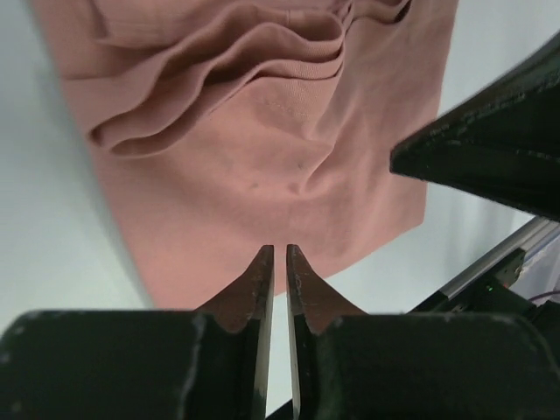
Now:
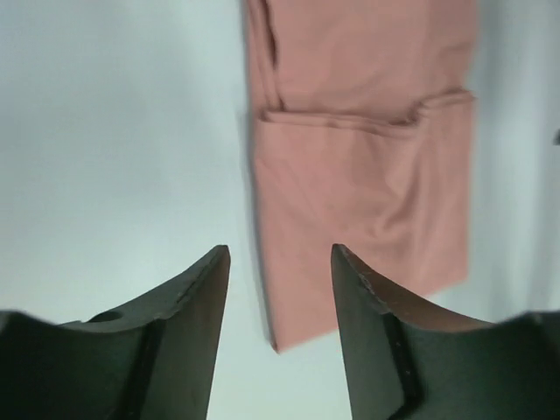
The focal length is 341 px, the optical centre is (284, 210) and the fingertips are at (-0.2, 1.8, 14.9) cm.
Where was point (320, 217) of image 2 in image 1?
[214, 179]
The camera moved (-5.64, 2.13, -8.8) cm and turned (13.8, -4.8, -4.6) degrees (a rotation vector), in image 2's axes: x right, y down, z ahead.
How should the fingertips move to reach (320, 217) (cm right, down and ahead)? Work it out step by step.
Same point in image 1: (214, 179)
Lens distortion: small
With the camera's turn undone = (214, 179) rotated by (-13.8, 4.8, 4.6) degrees = (243, 257)
Parallax in x = 243 − 320 = -77 px
Pixels from centre = 243 − 284 = -41 px
Depth = (focal length × move right − pixels from centre × move ahead) ÷ parallax = (341 × (-5.64) − (-41) × (-8.8)) ÷ (-77) = (-1923.24 − 360.8) ÷ (-77) = -2284.04 ÷ (-77) = 29.7 cm
Right of the camera = (x − centre x) × depth ÷ focal length = (320 − 284) × 29.7 ÷ 341 = 3.1 cm
Down from the camera = (y − centre y) × depth ÷ focal length = (217 − 210) × 29.7 ÷ 341 = 0.6 cm
Offset = (right, down, depth) − fingertips = (3.1, 0.6, 29.7) − (-0.2, 1.8, 14.9) = (3.3, -1.2, 14.8) cm
Would closing now pinch that exact spot? no
